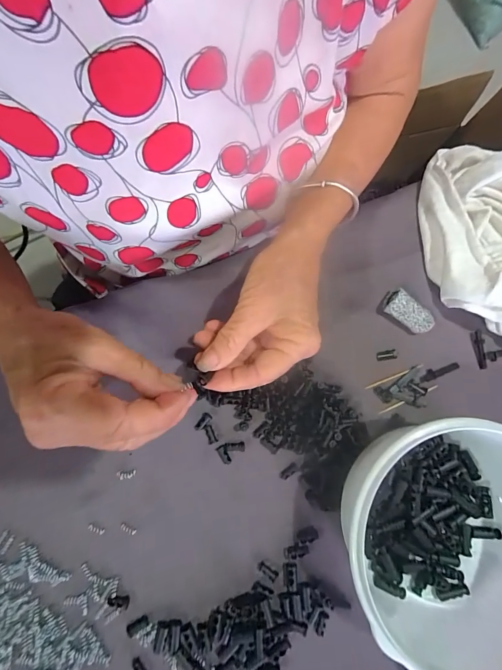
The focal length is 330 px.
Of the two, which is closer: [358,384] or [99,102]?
[99,102]

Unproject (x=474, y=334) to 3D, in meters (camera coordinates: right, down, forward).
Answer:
(0.212, 0.000, 0.310)

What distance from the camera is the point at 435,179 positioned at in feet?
1.063

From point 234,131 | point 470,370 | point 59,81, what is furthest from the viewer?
point 470,370

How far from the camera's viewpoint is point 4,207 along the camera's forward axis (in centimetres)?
22.4

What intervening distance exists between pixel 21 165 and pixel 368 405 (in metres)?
0.310

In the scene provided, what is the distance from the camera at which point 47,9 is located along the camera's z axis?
0.124 meters

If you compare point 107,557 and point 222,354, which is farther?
point 107,557

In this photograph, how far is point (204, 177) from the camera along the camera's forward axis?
0.221 metres

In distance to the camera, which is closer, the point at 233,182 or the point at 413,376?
the point at 233,182

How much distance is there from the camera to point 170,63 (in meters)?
0.151

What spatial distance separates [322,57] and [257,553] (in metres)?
0.358

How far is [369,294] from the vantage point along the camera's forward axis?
0.318 meters

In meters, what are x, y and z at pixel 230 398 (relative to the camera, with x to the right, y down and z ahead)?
(-0.018, 0.057, 0.293)

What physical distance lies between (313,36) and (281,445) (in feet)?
0.926

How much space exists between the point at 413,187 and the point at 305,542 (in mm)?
355

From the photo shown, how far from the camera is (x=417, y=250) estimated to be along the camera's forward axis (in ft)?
1.074

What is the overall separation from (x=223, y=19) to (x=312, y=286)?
0.472 ft

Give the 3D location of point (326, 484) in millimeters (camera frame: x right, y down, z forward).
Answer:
(65, 129, 281)

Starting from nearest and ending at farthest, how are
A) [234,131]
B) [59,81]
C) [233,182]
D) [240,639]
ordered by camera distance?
[59,81], [234,131], [233,182], [240,639]

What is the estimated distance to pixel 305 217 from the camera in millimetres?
228

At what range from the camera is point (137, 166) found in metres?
0.193

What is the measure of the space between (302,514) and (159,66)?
0.320 meters
